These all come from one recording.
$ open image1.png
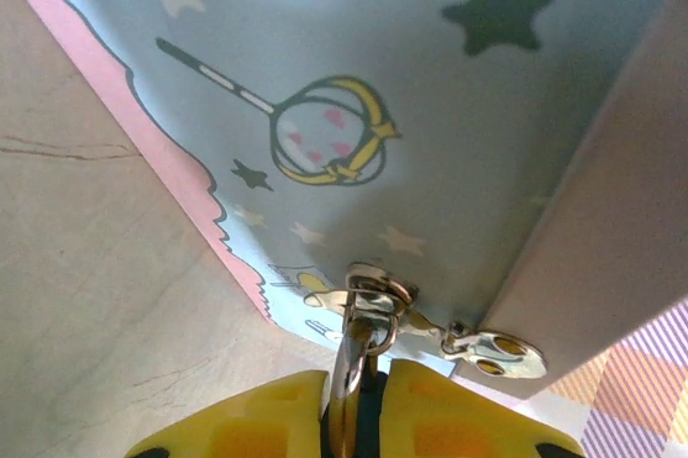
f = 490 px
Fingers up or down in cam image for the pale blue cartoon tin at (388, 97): Up
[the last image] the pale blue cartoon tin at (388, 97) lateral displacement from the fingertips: Right 0.3 cm
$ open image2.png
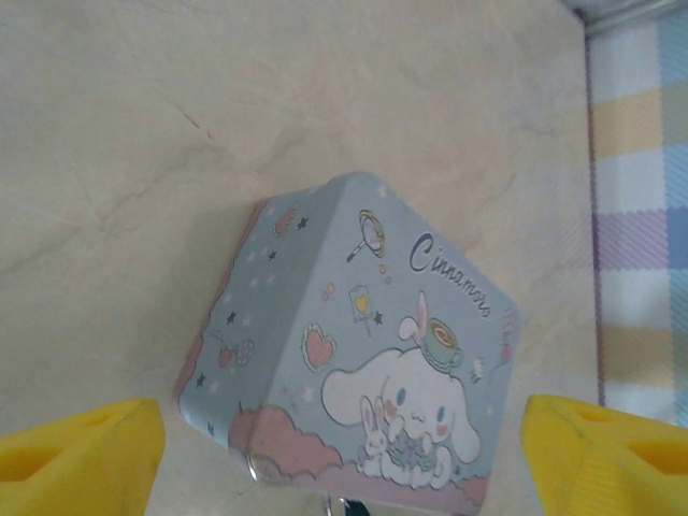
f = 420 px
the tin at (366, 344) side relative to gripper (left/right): Right
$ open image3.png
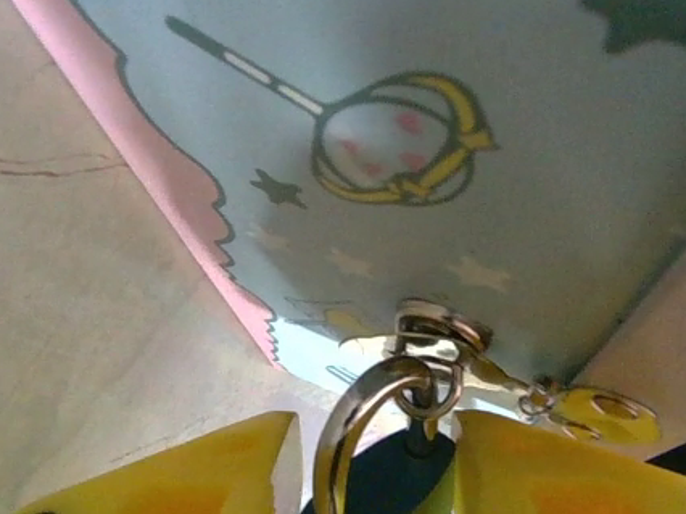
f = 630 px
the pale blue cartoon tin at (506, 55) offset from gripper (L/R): Right 0.8 cm
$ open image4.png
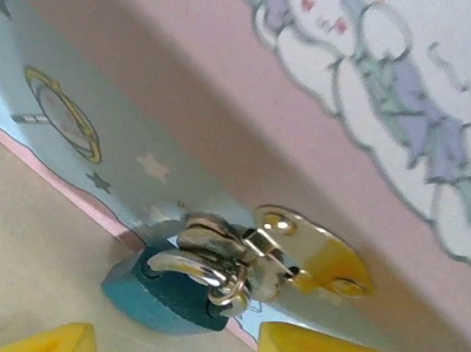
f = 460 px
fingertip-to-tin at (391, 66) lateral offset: Right 3.2 cm
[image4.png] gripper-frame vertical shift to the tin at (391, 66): Up 5.7 cm
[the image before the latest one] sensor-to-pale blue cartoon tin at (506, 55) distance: 4.0 cm
